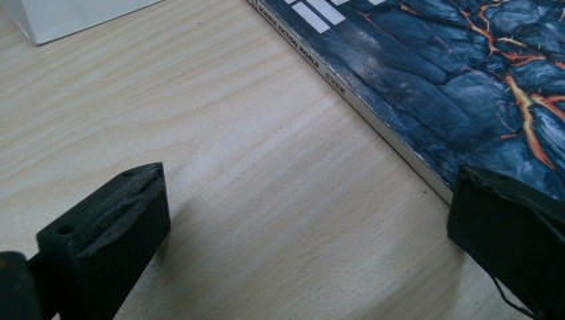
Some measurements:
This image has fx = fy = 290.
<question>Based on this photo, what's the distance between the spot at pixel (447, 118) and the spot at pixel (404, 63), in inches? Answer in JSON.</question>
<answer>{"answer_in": 1.1}</answer>
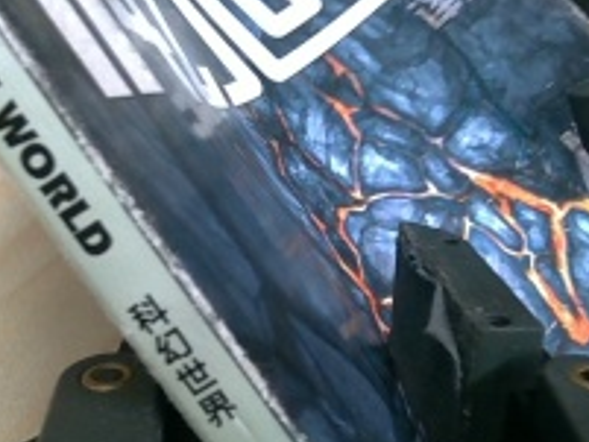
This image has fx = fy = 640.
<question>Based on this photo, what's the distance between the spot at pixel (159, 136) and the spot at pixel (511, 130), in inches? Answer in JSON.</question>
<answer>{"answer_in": 4.5}</answer>
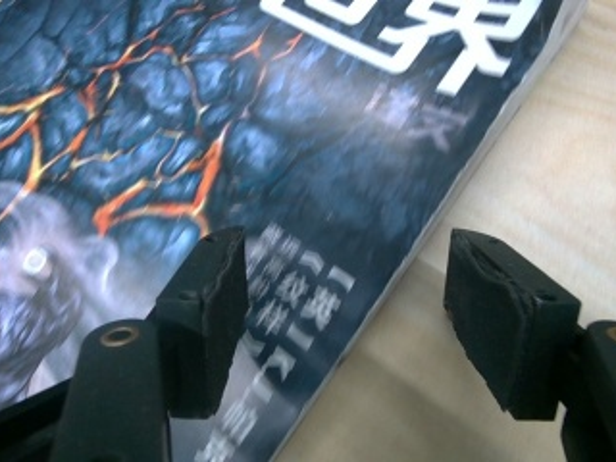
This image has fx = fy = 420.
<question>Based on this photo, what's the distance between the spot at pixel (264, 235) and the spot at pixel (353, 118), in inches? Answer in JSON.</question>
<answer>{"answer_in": 1.4}</answer>
